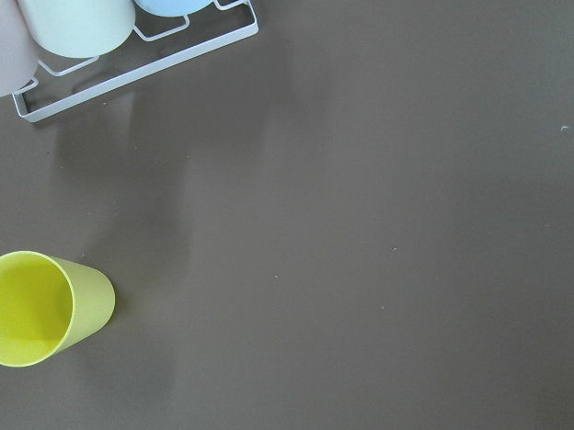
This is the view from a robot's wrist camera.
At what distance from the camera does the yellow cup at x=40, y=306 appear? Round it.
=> 34cm
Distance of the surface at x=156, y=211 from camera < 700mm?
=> yes
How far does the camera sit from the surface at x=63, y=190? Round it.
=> 38cm
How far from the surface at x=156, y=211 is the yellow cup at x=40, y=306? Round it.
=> 12cm
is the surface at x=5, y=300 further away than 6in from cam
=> yes
